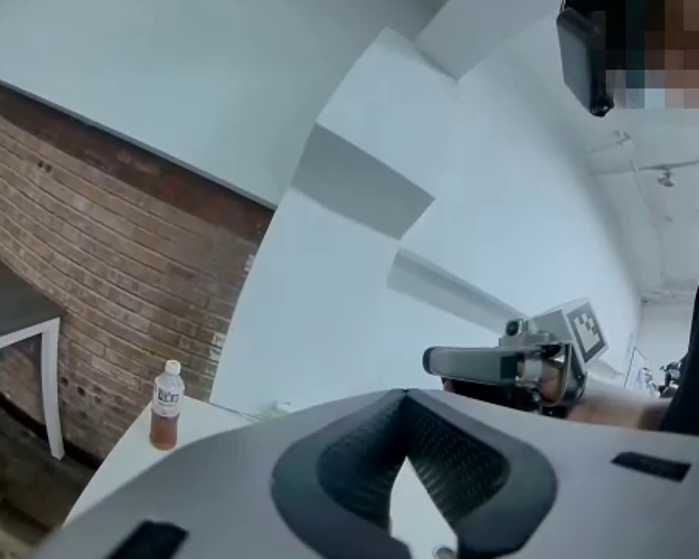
[INFO] viewer distance to the spot at pixel column 415, row 424: 4 in
[INFO] which nearer the spot at pixel column 424, row 437 vs the spot at pixel column 575, row 305: The spot at pixel column 424, row 437
[INFO] d(the spot at pixel column 566, row 368, the spot at pixel column 415, row 424): 7 in
[INFO] the spot at pixel column 386, row 413 depth (from camera): 3 in
[INFO] the spot at pixel column 566, row 368 distance from lens: 6 in
[INFO] direct distance the spot at pixel column 457, row 354–the spot at pixel column 386, row 418: 5 in
[INFO] spatial distance the spot at pixel column 575, row 305 to the spot at pixel column 386, row 413: 9 in
[INFO] distance camera to the spot at pixel column 457, row 354: 7 in
